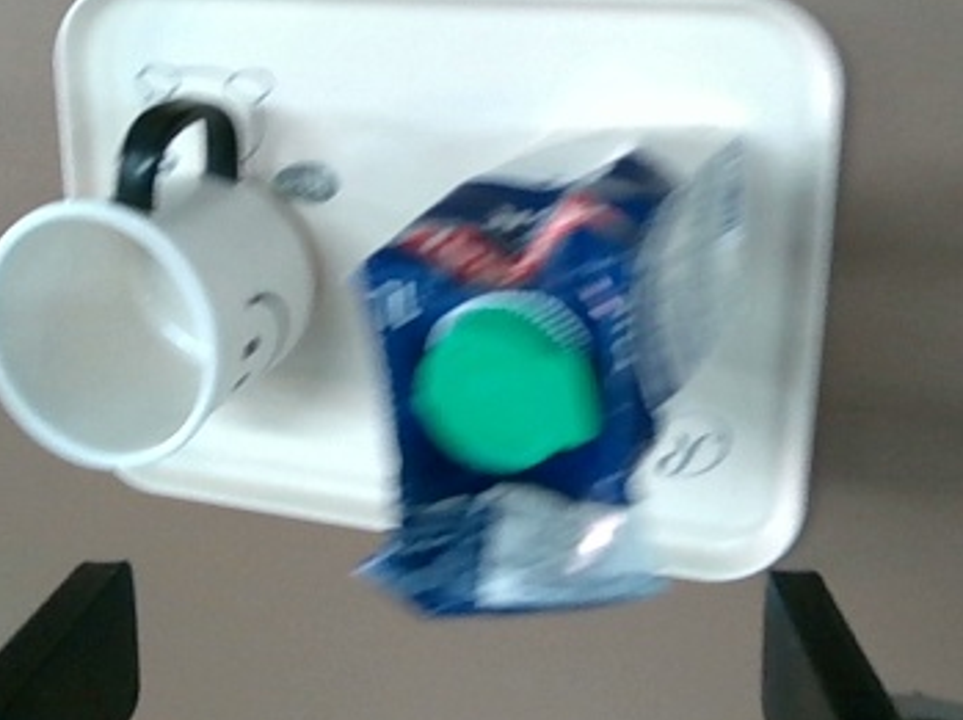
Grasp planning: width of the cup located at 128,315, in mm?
Around 86 millimeters, I'd say.

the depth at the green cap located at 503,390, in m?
0.204 meters, roughly.

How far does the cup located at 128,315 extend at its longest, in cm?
close to 12.2 centimeters

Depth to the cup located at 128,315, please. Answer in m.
0.428 meters from the camera.

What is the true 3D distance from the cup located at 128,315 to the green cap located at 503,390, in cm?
roughly 27.3 centimeters

